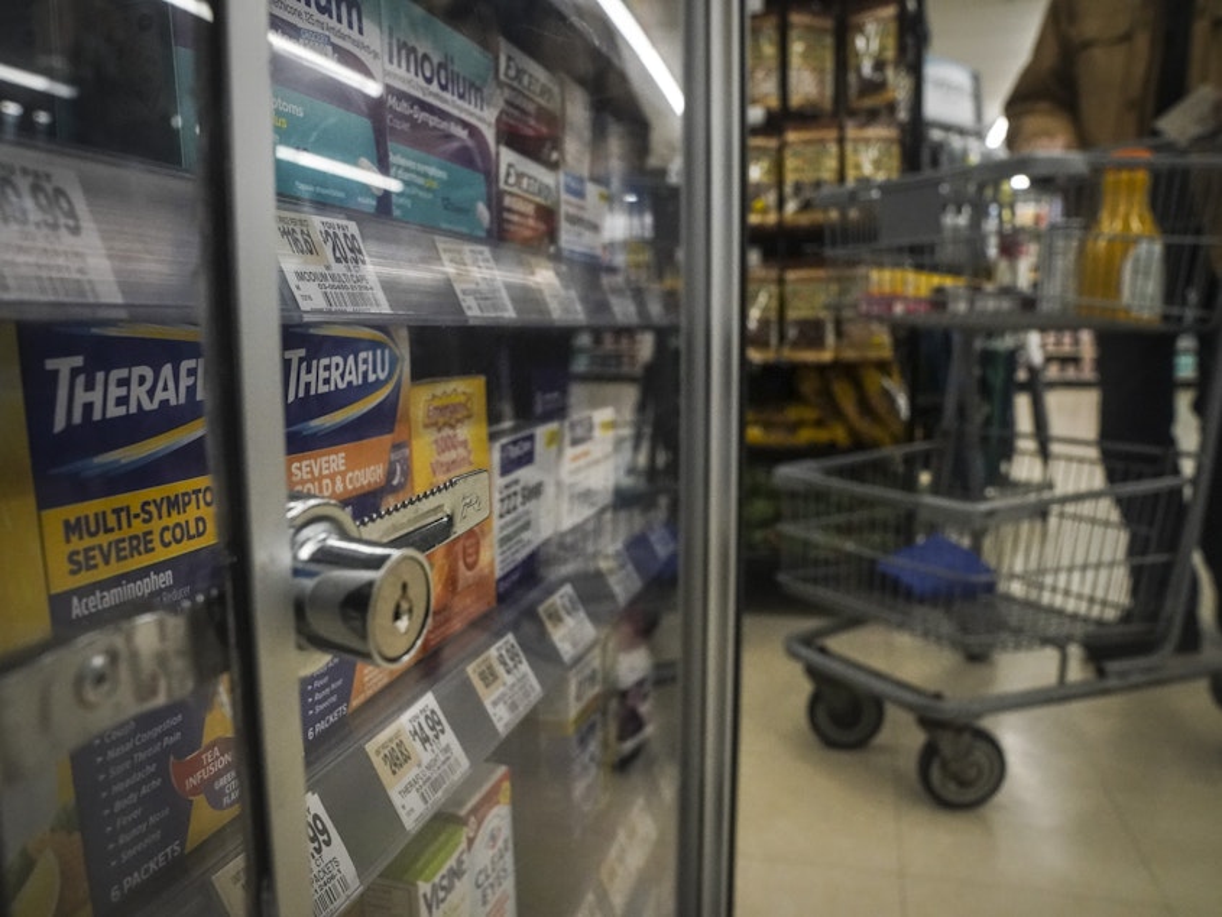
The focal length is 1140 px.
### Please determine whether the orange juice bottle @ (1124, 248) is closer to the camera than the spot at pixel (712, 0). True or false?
false

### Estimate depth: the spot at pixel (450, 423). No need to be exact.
The camera is 91 cm from the spot at pixel (450, 423).

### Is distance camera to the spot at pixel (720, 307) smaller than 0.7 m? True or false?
false

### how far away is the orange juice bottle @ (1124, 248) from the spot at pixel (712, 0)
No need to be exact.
They're about 104 cm apart.

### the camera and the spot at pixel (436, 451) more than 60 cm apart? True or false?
true

